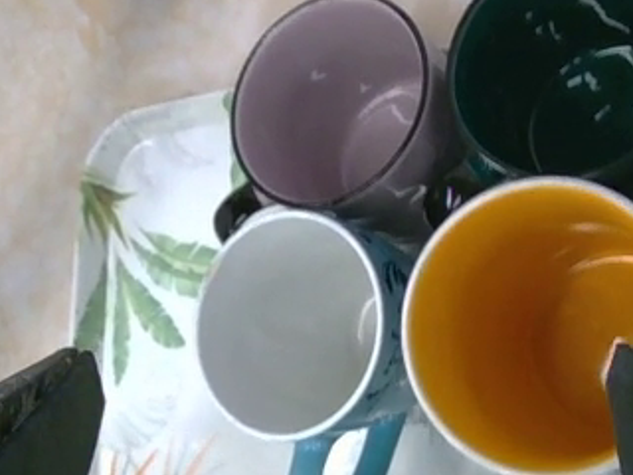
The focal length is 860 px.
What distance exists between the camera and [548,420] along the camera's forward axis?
0.260 m

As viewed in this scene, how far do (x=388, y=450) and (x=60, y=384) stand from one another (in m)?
0.233

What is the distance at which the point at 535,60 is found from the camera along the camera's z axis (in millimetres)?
347

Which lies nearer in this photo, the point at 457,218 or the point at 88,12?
the point at 457,218

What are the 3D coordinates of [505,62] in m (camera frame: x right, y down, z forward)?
(0.075, -0.069, 0.334)

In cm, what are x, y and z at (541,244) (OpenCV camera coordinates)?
(7.2, 0.2, 26.8)

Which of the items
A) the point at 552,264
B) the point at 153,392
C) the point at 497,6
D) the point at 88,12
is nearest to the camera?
the point at 552,264

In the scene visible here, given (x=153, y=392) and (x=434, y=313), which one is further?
(x=153, y=392)

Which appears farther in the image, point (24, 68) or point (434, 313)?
point (24, 68)

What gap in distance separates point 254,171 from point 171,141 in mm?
159

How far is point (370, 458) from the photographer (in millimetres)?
343

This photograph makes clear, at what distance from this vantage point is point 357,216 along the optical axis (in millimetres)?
326

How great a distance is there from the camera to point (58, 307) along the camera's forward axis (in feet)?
1.739

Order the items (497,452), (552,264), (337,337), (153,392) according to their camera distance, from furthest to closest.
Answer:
(153,392), (337,337), (552,264), (497,452)

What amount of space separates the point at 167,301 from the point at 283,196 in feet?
0.531

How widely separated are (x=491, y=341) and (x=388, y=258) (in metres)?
0.048

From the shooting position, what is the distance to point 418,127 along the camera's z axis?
30.9 centimetres

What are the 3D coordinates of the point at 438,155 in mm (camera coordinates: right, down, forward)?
(46, -31, 318)

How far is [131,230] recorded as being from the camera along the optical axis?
0.499m

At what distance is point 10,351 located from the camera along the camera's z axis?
1.793 ft

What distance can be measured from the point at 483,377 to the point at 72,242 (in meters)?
0.334

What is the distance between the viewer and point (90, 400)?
0.146 meters

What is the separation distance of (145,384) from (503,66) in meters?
0.265
